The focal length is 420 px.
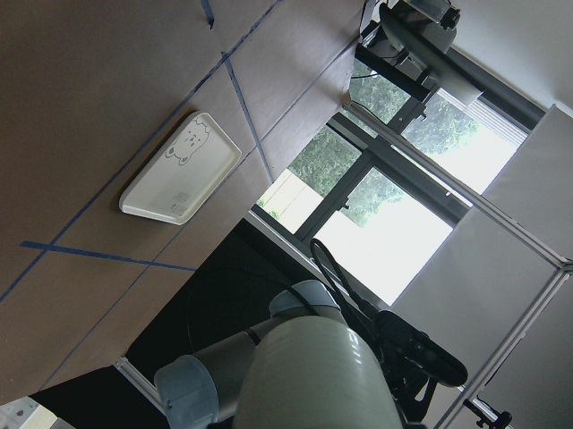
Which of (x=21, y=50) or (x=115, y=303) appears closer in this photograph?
(x=21, y=50)

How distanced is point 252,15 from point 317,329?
23.65 inches

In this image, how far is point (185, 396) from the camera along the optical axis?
459 millimetres

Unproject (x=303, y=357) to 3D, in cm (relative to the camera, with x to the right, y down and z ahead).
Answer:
(0.6, 4.8, 14.1)

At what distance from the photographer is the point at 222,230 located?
132.2 centimetres

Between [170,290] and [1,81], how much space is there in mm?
1006

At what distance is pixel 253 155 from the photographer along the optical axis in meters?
1.076

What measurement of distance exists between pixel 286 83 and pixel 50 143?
1.858ft

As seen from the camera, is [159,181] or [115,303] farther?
[115,303]

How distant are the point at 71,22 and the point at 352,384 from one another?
1.383ft

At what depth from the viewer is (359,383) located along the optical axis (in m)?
0.135

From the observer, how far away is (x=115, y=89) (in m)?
0.506

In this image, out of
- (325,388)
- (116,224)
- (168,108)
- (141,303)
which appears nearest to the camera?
(325,388)

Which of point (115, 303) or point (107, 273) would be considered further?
point (115, 303)

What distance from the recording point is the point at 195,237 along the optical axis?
115.0cm

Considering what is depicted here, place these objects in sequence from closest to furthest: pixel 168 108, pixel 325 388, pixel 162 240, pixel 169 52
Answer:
pixel 325 388
pixel 169 52
pixel 168 108
pixel 162 240

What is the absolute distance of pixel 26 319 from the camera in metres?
0.703

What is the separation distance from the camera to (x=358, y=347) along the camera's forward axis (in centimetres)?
15.4

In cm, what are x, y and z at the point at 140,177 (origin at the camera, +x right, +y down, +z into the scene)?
(-23.8, -6.4, 67.5)

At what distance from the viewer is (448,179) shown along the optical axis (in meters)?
1.356

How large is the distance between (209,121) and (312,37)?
30.9 cm

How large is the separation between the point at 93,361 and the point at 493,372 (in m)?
1.176

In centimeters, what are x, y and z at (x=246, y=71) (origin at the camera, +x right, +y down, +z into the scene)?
(-7.2, -26.0, 74.1)
